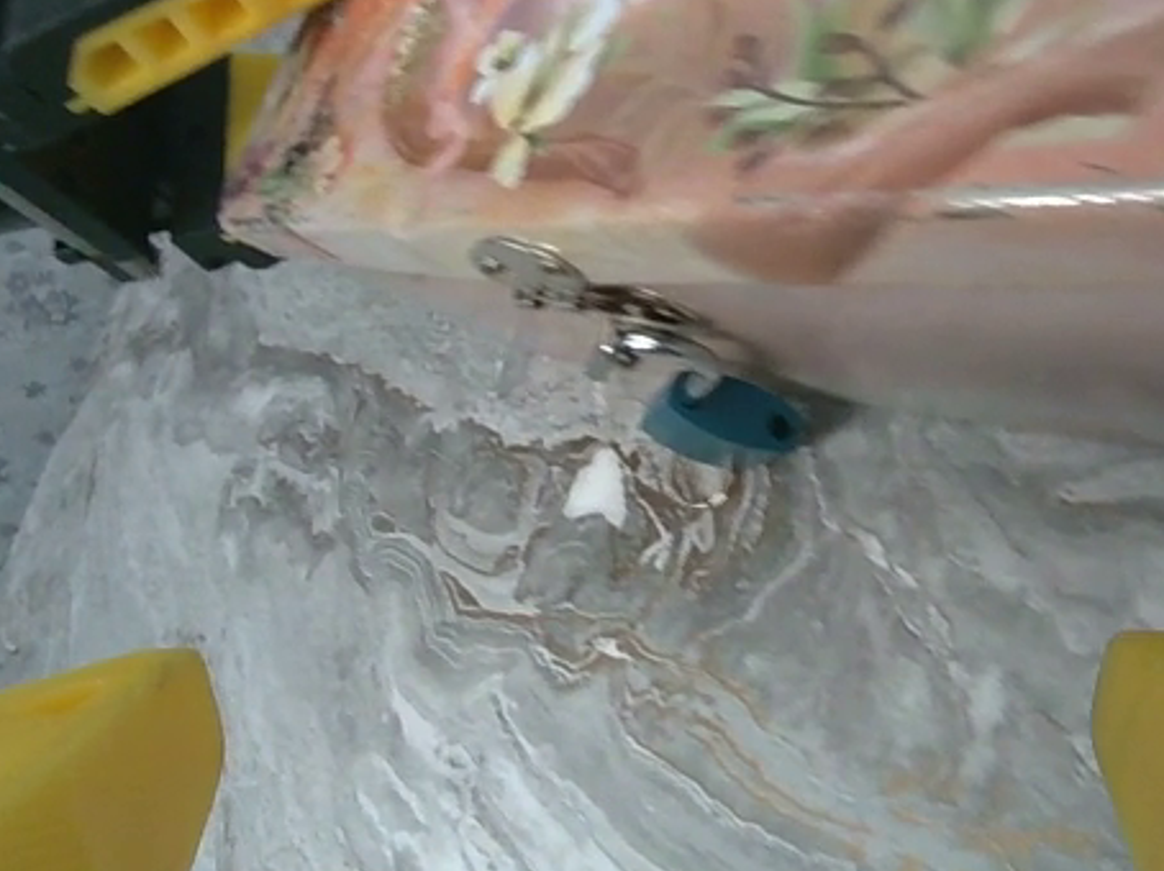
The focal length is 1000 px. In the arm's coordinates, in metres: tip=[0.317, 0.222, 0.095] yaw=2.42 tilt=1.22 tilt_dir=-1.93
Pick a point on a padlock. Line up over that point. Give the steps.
Padlock: pixel (726, 418)
Where the gripper would land: (1053, 794)
Error right in the image: about -0.032 m
Error up in the image: about 0.064 m
Image right, in the arm's axes = (cos(yaw), sin(yaw)) = (cos(2.42), sin(2.42)) = (-0.751, 0.661)
Image up, in the arm's axes = (-sin(yaw), cos(yaw)) = (-0.661, -0.751)
Move = error right * image right + error up * image up = -0.032 * (-0.751, 0.661) + 0.064 * (-0.661, -0.751) = (-0.018, -0.069) m
Goal = tip + move = (0.317, 0.222) + (-0.018, -0.069) = (0.299, 0.153) m
Length of the move = sqrt((-0.018)^2 + (-0.069)^2) = 0.071 m
Lined up already (within 0.02 m)? 0.071 >= 0.02, so no
